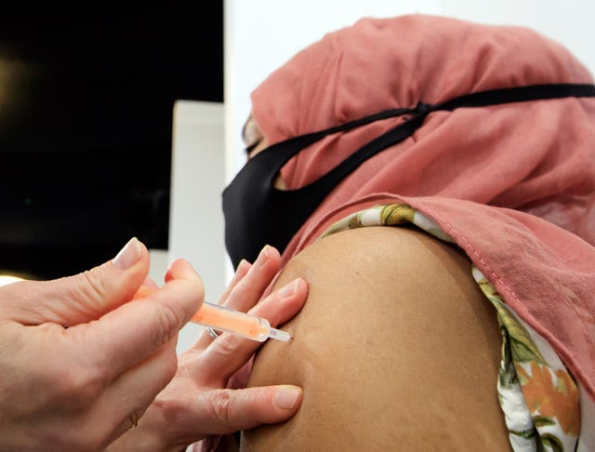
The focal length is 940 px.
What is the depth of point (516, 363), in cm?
46.5
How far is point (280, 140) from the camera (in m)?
0.725
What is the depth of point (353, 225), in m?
0.558
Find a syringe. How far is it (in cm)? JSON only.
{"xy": [231, 321], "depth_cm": 50.2}
